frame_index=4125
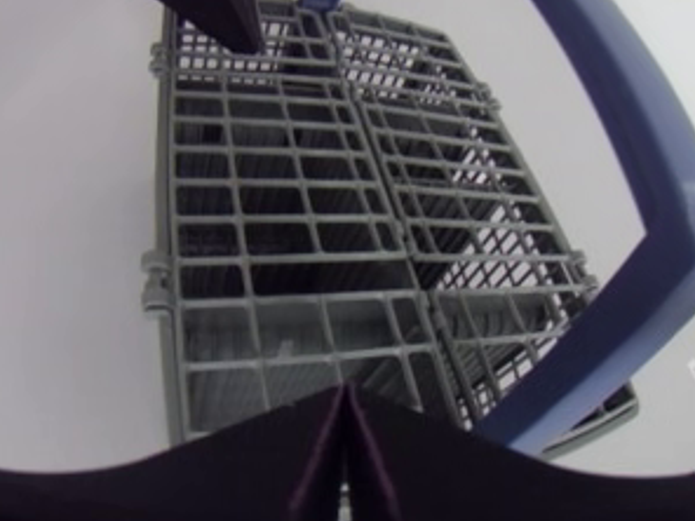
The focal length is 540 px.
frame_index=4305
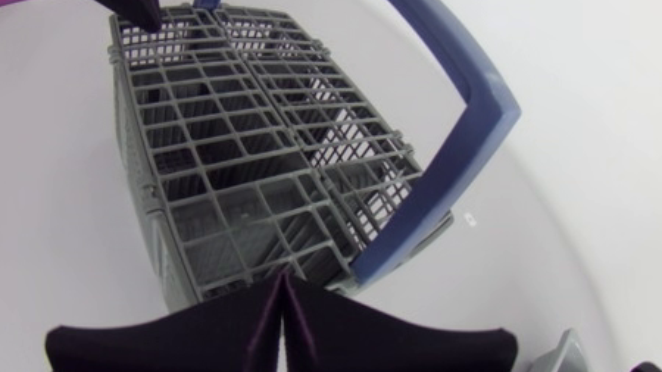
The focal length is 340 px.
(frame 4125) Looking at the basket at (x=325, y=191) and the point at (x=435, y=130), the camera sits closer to the basket at (x=325, y=191).
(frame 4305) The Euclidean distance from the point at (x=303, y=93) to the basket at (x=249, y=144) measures 2.2 inches.
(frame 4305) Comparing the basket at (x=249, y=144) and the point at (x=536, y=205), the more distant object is the point at (x=536, y=205).
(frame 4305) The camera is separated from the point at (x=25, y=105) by 8.7 inches.
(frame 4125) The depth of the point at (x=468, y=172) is 7.4 inches.
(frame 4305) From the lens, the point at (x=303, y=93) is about 7.8 inches away.
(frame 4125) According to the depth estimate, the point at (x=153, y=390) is 9.1 inches from the camera.
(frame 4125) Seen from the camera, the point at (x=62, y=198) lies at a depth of 10.8 inches.
